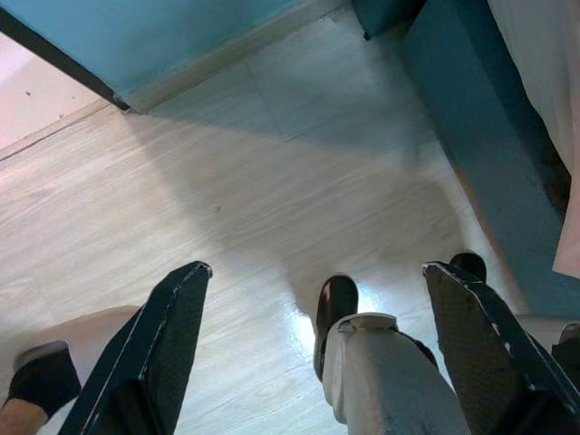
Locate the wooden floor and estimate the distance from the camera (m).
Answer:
(182, 198), 0.664 m

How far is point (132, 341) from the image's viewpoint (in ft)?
0.24

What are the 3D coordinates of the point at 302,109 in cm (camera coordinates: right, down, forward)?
(1.7, -18.9, 66.4)

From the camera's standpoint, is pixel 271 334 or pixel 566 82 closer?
pixel 566 82

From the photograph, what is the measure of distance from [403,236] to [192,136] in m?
0.42

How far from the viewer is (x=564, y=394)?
0.06 m

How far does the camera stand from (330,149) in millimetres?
659

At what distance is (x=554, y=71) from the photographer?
1.031ft

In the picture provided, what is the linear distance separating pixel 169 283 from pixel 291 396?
2.122ft

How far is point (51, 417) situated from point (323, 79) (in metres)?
0.73

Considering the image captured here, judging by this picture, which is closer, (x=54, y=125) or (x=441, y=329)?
(x=441, y=329)

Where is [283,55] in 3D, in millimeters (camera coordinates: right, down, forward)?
(-17, -285, 662)

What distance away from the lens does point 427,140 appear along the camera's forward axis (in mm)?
660

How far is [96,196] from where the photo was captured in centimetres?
66.5

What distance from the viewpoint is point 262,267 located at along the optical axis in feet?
2.18

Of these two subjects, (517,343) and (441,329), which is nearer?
(517,343)

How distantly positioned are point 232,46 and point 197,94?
112 mm

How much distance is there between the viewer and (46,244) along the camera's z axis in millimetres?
664
